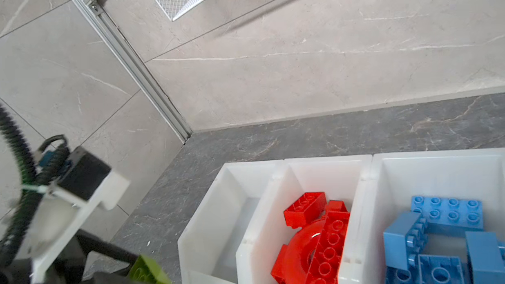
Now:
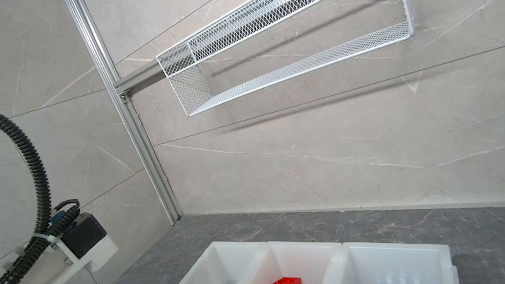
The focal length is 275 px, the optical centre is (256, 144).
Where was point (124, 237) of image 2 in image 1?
[137, 163]
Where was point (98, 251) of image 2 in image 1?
moved
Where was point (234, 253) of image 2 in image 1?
[249, 173]
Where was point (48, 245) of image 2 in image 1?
moved
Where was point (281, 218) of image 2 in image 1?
[297, 125]
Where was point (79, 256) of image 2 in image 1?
moved
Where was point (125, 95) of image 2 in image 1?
[96, 5]
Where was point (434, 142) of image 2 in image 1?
[492, 8]
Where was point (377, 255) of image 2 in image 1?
[419, 165]
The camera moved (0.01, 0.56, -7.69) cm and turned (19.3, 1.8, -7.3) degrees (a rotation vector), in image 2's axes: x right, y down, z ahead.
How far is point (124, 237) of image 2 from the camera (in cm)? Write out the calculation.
Same point in image 1: (137, 163)
Lens distortion: small, but non-square pixels can throw off triangulation
Depth by eye ≈ 79.7 cm
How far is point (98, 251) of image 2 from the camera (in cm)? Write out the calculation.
Same point in image 1: it moved, so can't triangulate
Depth by eye ≈ 26.0 cm
